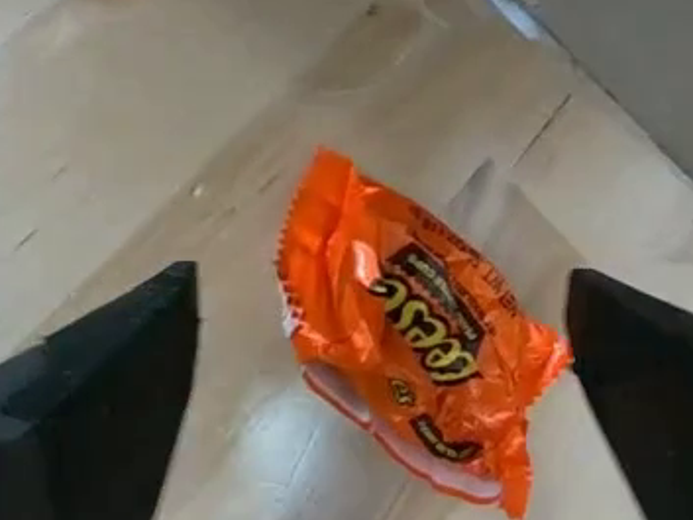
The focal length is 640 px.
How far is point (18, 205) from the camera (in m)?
0.13
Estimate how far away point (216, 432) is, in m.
0.13
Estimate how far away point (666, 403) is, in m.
0.08
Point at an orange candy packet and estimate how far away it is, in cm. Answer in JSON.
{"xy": [425, 354], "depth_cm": 13.1}
